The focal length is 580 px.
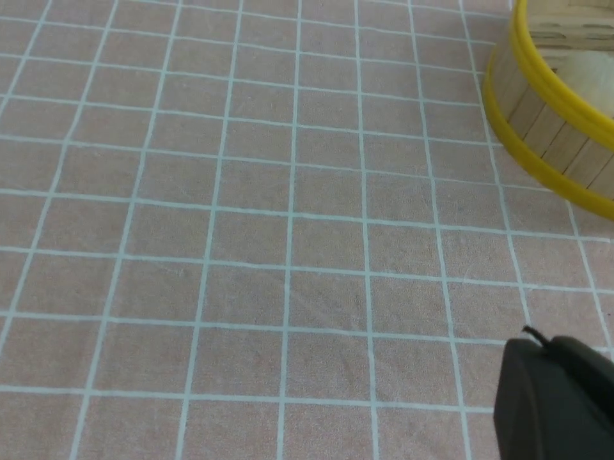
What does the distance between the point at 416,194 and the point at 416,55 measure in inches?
5.73

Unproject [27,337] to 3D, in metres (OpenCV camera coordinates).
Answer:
(-0.144, 0.055, 0.301)

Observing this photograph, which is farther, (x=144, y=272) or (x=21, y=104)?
(x=21, y=104)

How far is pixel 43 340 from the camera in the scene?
0.986 feet

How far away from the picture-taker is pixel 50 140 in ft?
1.24

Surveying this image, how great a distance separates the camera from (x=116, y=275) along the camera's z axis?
1.070 ft

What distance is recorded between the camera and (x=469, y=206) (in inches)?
15.09

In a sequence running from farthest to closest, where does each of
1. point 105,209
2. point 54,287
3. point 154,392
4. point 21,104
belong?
point 21,104 > point 105,209 > point 54,287 > point 154,392

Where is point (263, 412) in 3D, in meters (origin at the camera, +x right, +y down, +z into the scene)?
(-0.022, 0.092, 0.291)

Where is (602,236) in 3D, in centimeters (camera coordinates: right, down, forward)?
(19.6, 0.4, 38.2)

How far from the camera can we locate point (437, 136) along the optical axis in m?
0.42

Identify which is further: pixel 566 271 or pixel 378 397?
pixel 566 271

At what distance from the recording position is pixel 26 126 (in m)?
0.38

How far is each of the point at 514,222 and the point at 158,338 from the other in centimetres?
23.6

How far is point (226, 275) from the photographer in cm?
33.4

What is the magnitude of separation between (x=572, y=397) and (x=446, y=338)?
0.785 feet

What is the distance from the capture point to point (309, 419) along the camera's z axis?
0.957ft

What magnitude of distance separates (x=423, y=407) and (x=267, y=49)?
0.29 metres

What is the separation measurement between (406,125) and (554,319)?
170 mm

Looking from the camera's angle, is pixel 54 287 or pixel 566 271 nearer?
pixel 54 287

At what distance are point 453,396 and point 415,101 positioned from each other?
227 mm

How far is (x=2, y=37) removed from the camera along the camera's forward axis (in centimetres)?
42.6

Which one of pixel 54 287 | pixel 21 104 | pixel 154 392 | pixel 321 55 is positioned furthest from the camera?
pixel 321 55
